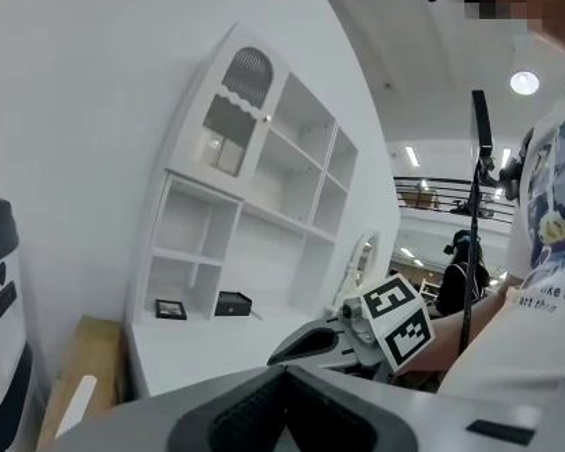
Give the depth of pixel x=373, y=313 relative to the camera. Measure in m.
Approximately 0.20 m.
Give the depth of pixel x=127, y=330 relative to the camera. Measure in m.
Approximately 0.57 m.
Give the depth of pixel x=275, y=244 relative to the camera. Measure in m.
Approximately 1.24 m.
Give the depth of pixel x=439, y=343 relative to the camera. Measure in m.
Approximately 0.21 m.
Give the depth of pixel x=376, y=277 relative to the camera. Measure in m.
Approximately 2.46 m.
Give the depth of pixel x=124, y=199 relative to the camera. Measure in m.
Approximately 0.68 m.
